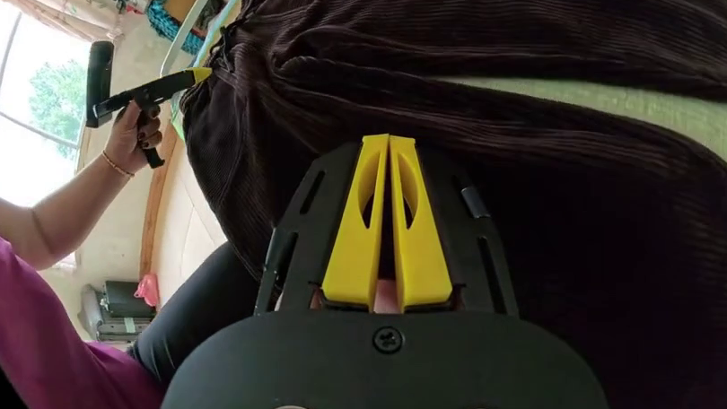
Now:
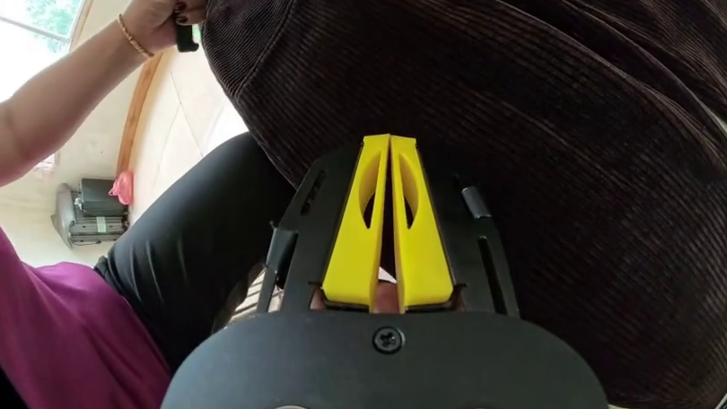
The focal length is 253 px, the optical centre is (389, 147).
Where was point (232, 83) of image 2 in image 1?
[213, 199]
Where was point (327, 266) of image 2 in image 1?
on the gripper
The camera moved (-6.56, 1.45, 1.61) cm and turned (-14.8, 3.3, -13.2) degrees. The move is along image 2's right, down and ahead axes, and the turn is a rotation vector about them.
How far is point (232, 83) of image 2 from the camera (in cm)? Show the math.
In image 1: (213, 199)
Lens distortion: too large to triangulate
Depth ≈ 25.2 cm
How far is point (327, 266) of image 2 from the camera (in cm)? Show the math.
In image 1: it moves with the camera, so can't triangulate
Depth ≈ 6.5 cm
